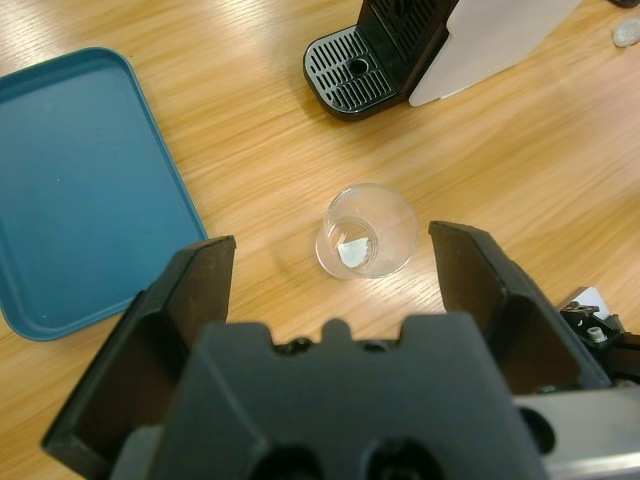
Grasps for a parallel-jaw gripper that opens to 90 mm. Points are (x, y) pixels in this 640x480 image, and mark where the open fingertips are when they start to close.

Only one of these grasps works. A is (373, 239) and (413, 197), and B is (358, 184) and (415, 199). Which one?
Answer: A

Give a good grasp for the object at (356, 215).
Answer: [[359, 229], [401, 190]]

